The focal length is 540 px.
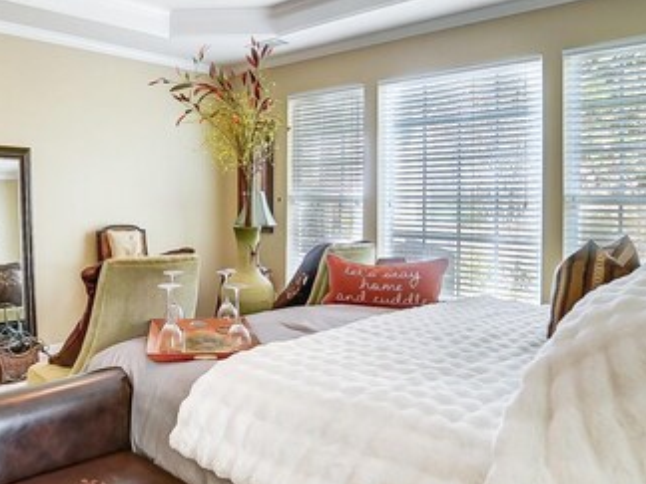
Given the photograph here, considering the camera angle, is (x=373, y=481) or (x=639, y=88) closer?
(x=373, y=481)

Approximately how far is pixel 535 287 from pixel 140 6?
3747 millimetres

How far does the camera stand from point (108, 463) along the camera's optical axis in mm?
1579

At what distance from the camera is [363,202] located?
16.4 feet

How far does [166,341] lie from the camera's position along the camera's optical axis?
185 centimetres

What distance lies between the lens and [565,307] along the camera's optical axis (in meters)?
1.92

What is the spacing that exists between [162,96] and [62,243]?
178 centimetres

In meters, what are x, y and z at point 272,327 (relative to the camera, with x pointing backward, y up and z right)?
(-2.36, -0.37, -0.23)

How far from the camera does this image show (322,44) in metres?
5.03

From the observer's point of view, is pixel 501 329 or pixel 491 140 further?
pixel 491 140

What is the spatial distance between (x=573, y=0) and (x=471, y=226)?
5.47ft

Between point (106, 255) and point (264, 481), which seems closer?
point (264, 481)

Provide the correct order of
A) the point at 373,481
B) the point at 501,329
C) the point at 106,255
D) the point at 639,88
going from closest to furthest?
the point at 373,481, the point at 501,329, the point at 639,88, the point at 106,255

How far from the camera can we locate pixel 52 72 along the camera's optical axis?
4274 mm

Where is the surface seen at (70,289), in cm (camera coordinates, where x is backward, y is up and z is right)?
(-451, -43, -225)

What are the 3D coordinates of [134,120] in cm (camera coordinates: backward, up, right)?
(-495, 117, -182)

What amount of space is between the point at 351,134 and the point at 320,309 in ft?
8.47

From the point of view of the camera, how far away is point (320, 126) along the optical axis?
5.28 meters

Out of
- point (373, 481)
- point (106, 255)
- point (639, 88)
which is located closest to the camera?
point (373, 481)

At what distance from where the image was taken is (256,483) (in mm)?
1327

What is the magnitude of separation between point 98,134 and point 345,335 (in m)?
3.65

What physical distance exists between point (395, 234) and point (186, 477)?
141 inches

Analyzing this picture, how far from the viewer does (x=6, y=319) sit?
394 centimetres
